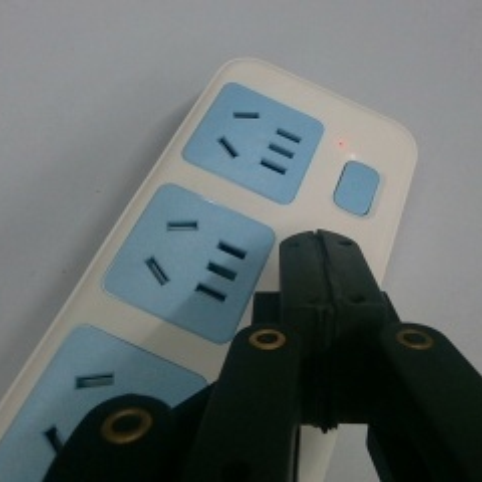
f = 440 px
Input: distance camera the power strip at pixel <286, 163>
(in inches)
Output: Around 5.0 in.
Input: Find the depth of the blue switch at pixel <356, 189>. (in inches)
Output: Around 5.1 in.
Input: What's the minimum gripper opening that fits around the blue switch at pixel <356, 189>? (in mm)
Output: My estimate is 12 mm.
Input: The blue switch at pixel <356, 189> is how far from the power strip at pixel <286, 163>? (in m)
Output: Just about 0.022 m.
